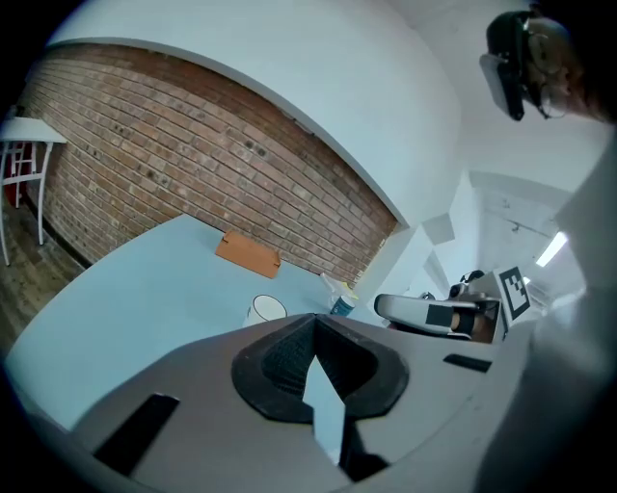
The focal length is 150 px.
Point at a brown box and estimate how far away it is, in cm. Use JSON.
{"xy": [236, 248], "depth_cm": 48.7}
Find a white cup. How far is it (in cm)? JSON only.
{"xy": [266, 308], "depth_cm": 29.0}
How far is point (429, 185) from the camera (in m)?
0.874
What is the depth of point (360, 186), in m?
0.846
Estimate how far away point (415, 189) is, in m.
0.833
